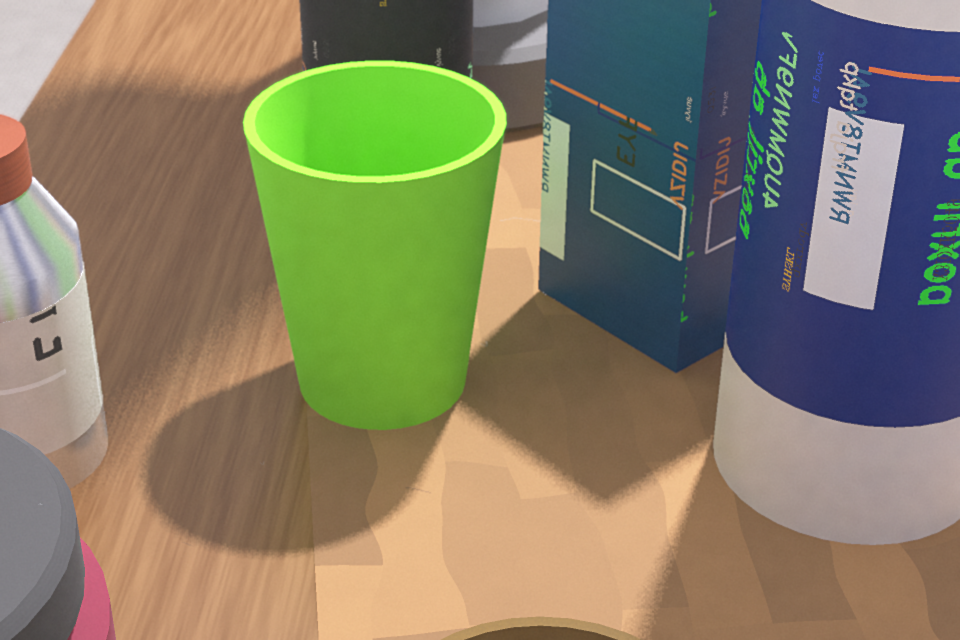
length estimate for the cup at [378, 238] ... 106 mm.
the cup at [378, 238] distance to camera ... 450 mm.
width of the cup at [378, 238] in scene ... 62 mm.
